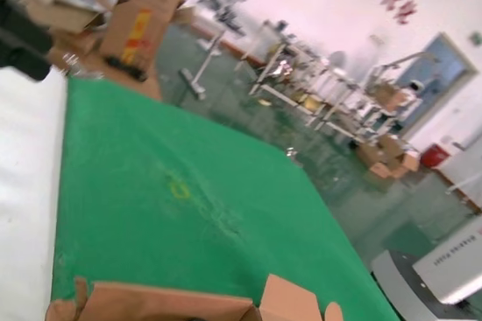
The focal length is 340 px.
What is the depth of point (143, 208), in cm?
46.3
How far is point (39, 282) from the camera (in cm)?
32.0
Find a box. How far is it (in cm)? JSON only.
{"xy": [139, 21], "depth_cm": 142.6}
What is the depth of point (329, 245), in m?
0.689
